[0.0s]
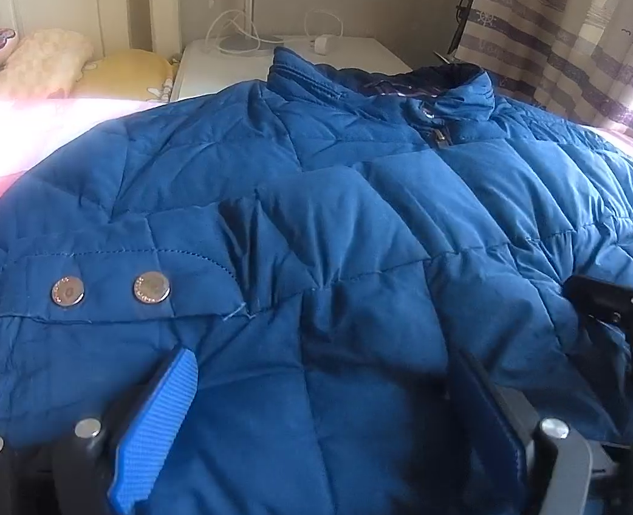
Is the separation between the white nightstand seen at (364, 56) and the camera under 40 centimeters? no
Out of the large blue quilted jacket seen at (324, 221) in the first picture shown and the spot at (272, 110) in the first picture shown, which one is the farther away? the spot at (272, 110) in the first picture shown
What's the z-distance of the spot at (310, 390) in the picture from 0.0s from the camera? ~12.1 centimeters
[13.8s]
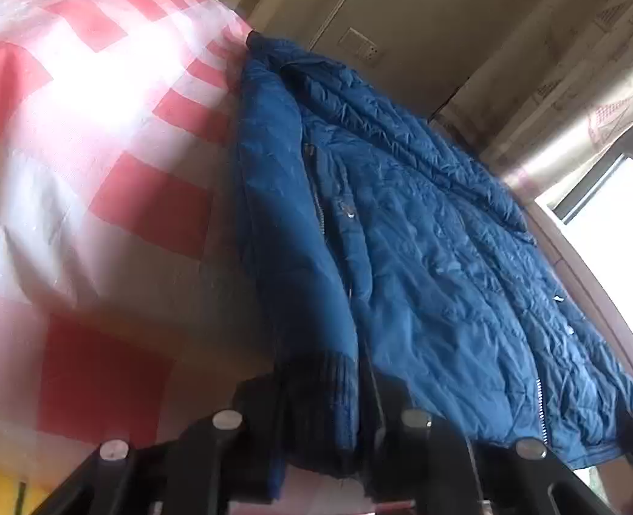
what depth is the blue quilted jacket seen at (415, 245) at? ~26.2 centimeters
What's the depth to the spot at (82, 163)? ~14.6 centimeters
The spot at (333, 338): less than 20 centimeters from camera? yes
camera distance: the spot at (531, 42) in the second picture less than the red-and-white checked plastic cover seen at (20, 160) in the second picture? no
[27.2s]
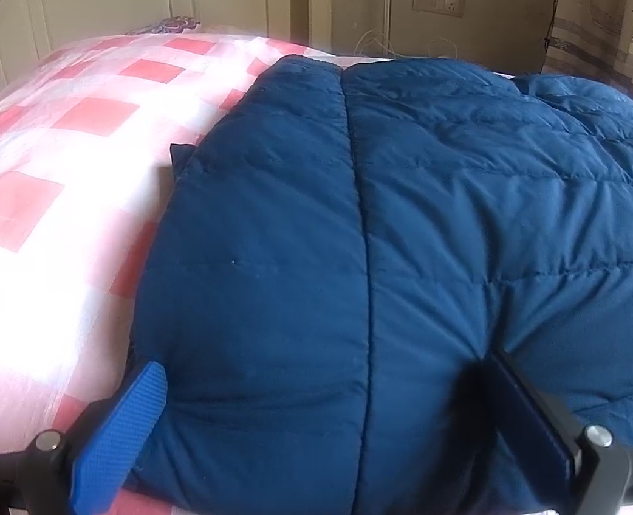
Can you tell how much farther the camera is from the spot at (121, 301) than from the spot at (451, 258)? ~4.3 centimeters
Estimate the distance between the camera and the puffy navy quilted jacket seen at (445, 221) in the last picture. ~12.7 centimeters
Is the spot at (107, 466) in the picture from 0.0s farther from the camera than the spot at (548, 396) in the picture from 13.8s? no
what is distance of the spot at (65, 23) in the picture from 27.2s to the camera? ~95.0 centimeters
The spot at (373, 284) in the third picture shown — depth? ~11.5 centimeters
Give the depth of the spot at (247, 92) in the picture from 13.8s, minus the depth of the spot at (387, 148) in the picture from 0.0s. 9.2 centimeters
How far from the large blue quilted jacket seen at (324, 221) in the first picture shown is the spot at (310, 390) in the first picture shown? ~6.9 centimeters
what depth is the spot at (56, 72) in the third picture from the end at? ~54.2 centimeters
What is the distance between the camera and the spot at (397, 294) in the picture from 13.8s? ~20.6 centimeters
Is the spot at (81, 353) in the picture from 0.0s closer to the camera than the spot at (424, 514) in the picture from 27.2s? no
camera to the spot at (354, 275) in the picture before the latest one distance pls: ~19.6 centimeters
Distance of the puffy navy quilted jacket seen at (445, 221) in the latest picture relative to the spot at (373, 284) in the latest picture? ~3.7 centimeters
